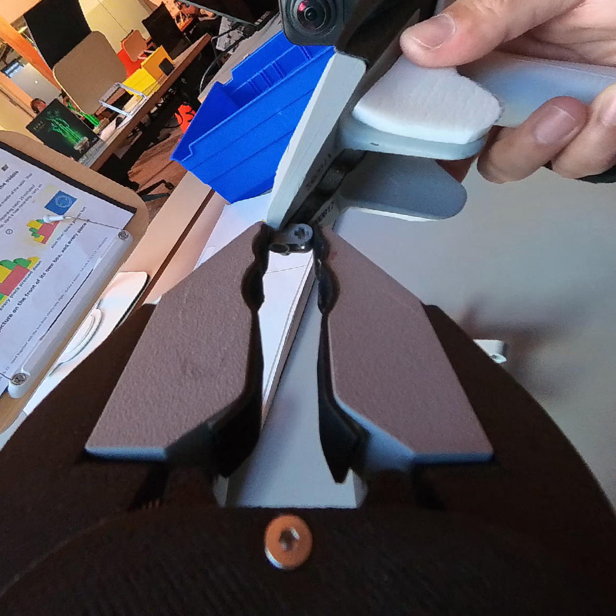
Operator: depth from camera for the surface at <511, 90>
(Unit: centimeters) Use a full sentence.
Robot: From where the picture was taken, the surface at <511, 90> is about 14.6 cm away.
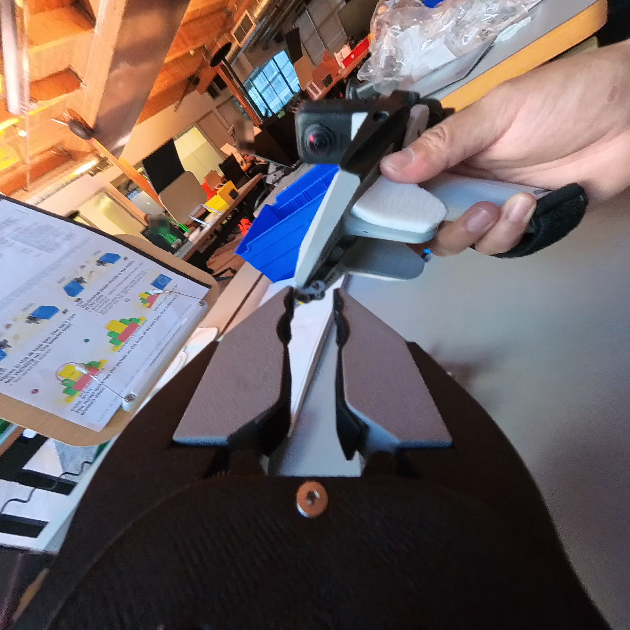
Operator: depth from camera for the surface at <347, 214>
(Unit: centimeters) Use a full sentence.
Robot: From where the picture was taken, the surface at <347, 214> is about 13.5 cm away.
